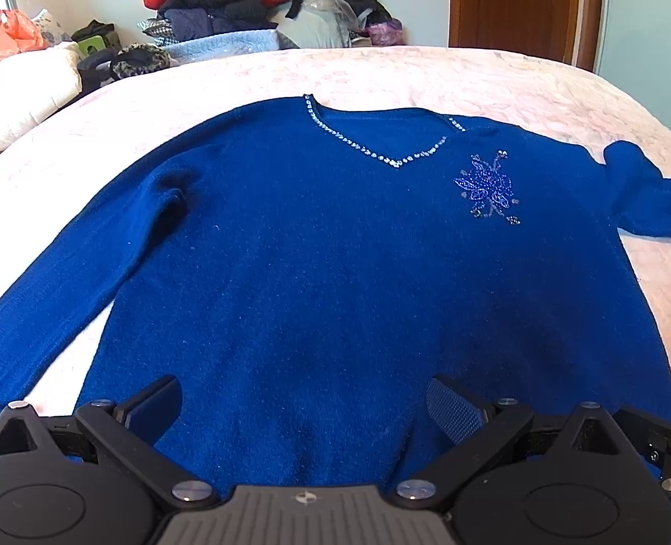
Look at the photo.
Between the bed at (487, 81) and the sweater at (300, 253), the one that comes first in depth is the sweater.
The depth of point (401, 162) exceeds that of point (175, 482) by two hundred ninety-four millimetres.
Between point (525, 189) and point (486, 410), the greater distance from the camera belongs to point (525, 189).
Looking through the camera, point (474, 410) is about one hundred millimetres away.
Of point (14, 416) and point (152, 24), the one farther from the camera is point (152, 24).
